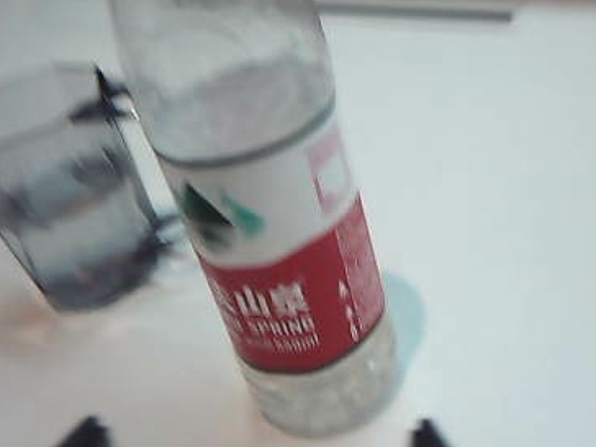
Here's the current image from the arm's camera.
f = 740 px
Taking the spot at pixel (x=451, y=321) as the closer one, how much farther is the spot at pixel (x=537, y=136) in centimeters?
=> About 9.2 centimetres.
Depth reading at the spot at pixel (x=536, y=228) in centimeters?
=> Somewhere near 36.0 centimetres.
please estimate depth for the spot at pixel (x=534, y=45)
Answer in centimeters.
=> The spot at pixel (x=534, y=45) sits about 50.5 centimetres away.
